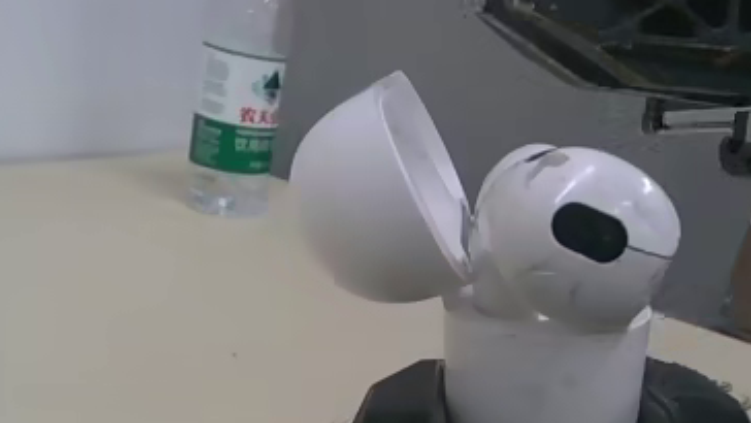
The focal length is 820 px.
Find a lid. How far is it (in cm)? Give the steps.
Location: (374, 197)
Edge pixels: (334, 109), (428, 297)
Span in pixels = √((428 - 334)² + (297 - 109)²) = 210 px
Actual span ≈ 2.0 cm
Depth = focal length · actual span / span in pixels = 820 · 2.0 / 210 = 7.8 cm
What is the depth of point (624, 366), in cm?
7.8
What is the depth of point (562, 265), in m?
0.071
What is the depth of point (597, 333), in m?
0.075
